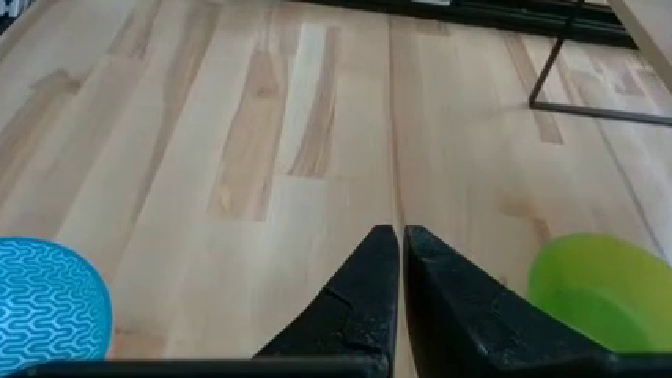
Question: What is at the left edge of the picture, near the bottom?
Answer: It is a round blue object with a wavy raised pattern on its surface.

Question: For this image, is the camera closer to the spot at (553, 161) or not, when compared with the green bowl at (624, 298)? Answer yes or no.
Answer: No

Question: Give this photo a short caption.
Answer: Gripper above a wooden tabletop

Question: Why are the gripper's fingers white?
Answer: They aren't white; the gripper's fingers are black.

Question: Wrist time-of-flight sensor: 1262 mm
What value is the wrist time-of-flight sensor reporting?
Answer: The wrist time-of-flight sensor is reporting 1262 mm.

Question: Tell me the distance from the viewpoint to the spot at (302, 84). Tell me briefly.
Answer: Its depth is about 48.9 centimetres.

